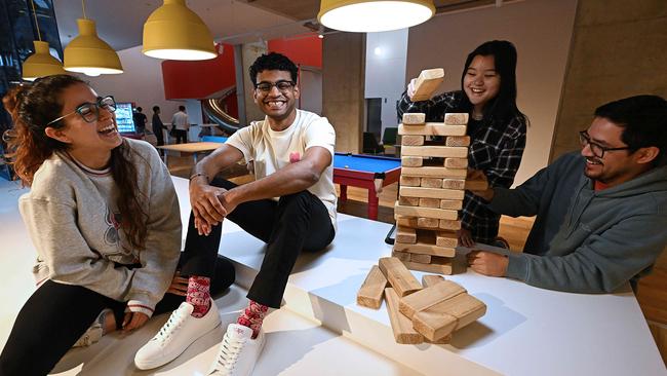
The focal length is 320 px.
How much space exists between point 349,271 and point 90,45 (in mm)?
2367

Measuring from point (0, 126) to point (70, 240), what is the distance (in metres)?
4.20

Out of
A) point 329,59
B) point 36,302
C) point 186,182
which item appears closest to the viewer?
point 36,302

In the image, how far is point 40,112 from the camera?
1.28 m

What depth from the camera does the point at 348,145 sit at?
6586mm

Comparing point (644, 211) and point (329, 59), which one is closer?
point (644, 211)

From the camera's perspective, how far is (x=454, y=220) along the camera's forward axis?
4.70 ft

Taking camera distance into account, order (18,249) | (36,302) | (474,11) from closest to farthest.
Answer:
(36,302) < (18,249) < (474,11)

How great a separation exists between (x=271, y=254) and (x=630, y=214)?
1.41 m

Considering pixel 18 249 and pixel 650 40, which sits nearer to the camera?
pixel 18 249

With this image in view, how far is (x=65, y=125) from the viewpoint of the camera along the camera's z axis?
1.31 metres

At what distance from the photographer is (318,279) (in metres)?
1.59

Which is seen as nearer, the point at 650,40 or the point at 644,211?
the point at 644,211

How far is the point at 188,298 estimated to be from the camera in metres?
1.38

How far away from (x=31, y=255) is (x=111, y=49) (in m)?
1.52

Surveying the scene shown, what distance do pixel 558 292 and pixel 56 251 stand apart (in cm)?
207

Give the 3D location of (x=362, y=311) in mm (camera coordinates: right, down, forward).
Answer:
(121, 513, 1337)

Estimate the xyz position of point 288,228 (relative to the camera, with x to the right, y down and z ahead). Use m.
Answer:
(-0.19, 0.17, 1.38)

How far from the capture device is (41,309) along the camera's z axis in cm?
118

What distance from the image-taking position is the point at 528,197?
173 centimetres

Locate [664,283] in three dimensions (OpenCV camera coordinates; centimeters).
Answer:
(263, 76, 257)

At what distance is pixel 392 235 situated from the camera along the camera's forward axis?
209cm

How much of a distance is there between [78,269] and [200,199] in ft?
1.68
